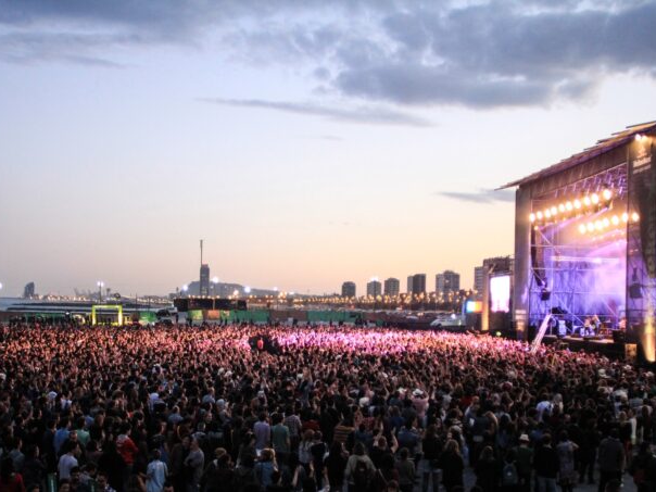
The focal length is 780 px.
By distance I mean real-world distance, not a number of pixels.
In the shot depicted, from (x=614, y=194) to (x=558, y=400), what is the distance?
2104 centimetres

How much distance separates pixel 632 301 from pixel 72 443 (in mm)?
26635

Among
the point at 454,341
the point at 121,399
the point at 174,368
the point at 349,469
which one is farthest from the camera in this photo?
the point at 454,341

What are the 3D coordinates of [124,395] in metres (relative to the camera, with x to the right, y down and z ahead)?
(-3.89, 2.86, 14.83)

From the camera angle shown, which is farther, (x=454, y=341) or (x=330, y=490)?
(x=454, y=341)

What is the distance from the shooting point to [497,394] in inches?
626

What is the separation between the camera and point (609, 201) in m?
33.8

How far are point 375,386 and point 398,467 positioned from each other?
23.3ft

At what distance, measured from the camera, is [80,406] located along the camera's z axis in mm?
14121

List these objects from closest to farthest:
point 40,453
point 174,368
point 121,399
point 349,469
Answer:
point 349,469 < point 40,453 < point 121,399 < point 174,368

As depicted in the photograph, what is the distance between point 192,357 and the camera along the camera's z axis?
24.2 meters

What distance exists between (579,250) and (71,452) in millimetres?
36638

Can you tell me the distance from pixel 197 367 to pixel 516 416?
9728mm

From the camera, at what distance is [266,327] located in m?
46.7

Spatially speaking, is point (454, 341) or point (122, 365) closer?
point (122, 365)

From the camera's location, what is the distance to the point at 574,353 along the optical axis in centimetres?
3196

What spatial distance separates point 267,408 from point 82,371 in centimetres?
828

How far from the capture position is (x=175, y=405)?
42.2ft

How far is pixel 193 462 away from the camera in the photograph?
32.9 feet

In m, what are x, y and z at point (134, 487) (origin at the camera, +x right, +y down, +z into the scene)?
(-1.98, 2.47, 7.95)

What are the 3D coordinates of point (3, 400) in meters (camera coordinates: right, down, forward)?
(-5.93, 2.82, 14.15)

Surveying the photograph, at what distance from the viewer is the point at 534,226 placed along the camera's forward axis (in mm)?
42409
